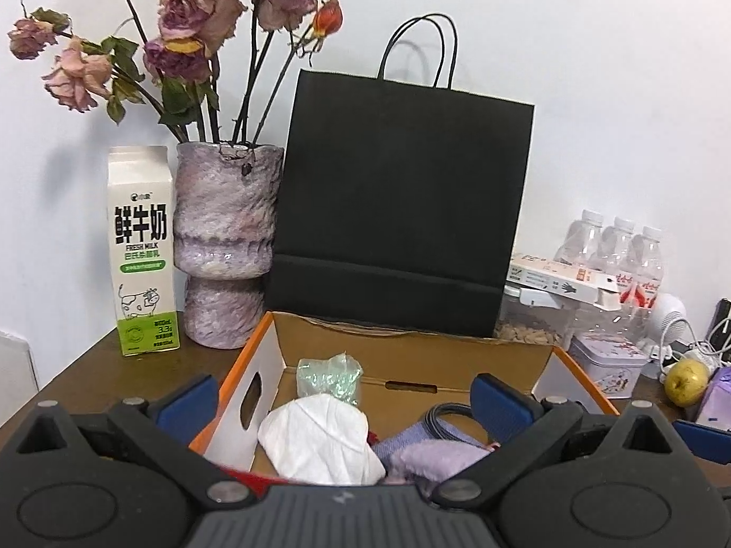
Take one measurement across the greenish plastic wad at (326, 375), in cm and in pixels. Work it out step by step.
Actual size ≈ 5.7 cm
Edges: (296, 371), (360, 381)
Apparent size = sqrt((360 - 296)^2 + (381 - 371)^2) = 65 px
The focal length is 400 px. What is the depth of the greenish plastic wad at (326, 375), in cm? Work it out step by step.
Distance from the camera = focal length * actual size / apparent size = 400 * 5.7 / 65 = 35.1 cm
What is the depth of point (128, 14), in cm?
43.8
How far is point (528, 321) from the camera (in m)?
0.445
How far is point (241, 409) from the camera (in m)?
0.289
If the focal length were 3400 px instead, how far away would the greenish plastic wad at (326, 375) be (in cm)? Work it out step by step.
Distance from the camera = focal length * actual size / apparent size = 3400 * 5.7 / 65 = 298.2 cm
